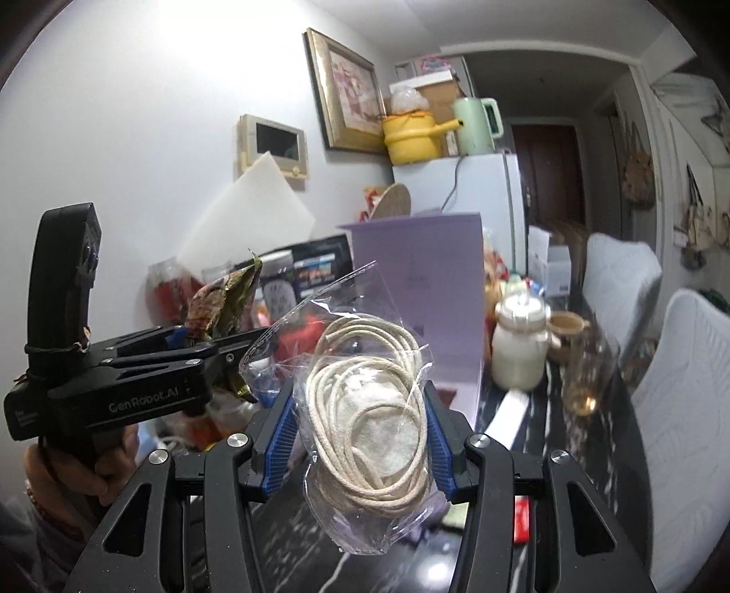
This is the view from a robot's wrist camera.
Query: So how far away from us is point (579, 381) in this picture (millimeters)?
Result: approximately 311 mm
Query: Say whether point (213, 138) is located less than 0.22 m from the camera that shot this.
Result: no
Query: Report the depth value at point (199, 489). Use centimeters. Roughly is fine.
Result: approximately 6 cm
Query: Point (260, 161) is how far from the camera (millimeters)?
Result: approximately 547 mm
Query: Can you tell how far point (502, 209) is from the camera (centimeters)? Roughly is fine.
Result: approximately 90 cm
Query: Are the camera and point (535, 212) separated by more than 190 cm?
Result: yes
